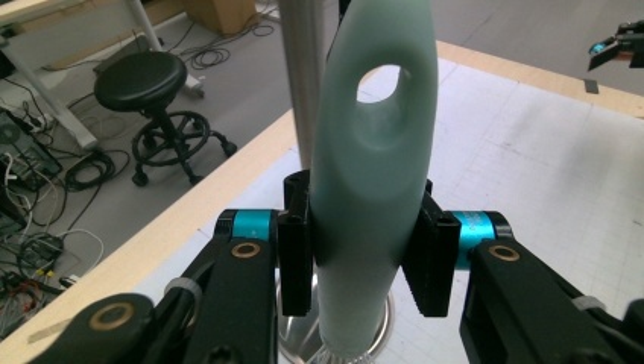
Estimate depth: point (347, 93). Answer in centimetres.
6.9
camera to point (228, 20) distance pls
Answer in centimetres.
212.8
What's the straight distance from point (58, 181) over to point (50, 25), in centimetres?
70.6
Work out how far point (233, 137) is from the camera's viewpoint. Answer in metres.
1.545
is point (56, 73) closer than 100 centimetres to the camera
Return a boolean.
false
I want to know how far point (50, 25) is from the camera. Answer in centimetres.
147.1
